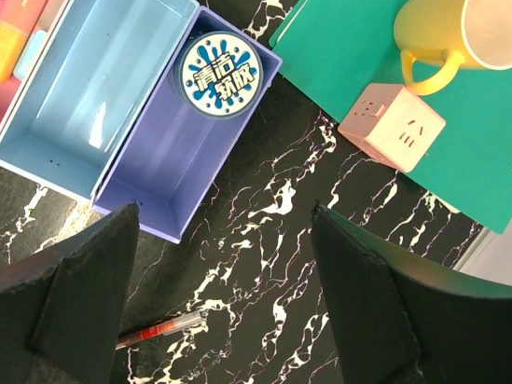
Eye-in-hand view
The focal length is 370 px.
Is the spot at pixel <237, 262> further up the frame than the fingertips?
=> No.
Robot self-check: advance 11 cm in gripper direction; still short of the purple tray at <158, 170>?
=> Yes.
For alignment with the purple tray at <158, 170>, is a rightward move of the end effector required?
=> No.
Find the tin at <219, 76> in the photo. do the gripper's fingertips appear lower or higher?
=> Lower.
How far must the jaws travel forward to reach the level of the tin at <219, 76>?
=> Around 14.1 cm.
